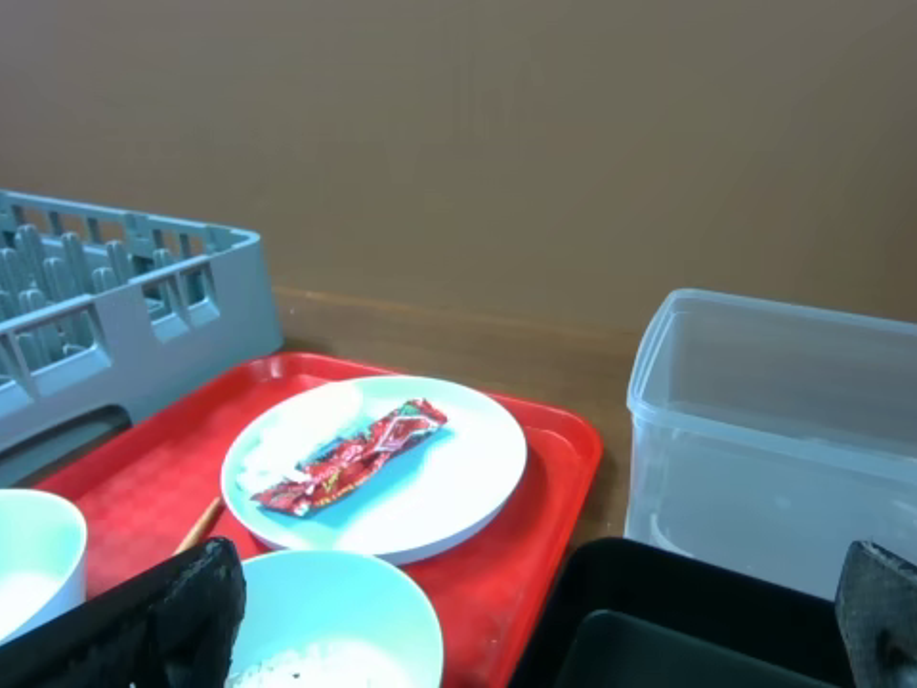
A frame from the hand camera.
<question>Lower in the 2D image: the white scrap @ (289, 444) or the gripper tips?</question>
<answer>In the 2D image, the gripper tips appear lower than the white scrap @ (289, 444).</answer>
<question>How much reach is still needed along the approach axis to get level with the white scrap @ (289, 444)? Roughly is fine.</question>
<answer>27 centimetres forward.</answer>
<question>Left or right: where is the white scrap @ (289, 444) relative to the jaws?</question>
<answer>Should be left.</answer>
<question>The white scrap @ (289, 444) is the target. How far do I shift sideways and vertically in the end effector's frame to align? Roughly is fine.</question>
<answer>You'd move 17 centimetres left and 16 centimetres down.</answer>
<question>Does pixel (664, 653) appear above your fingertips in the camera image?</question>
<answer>No.</answer>
